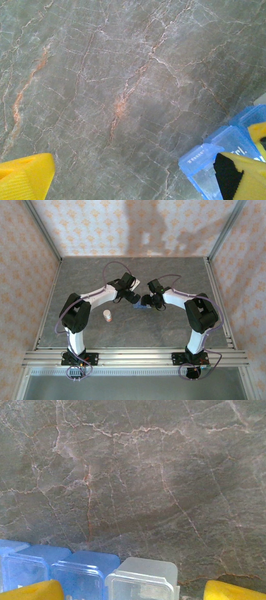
Looking at the image, is the containers located at 81,593 situated on the gripper's left or right? Tell me briefly.

That's left.

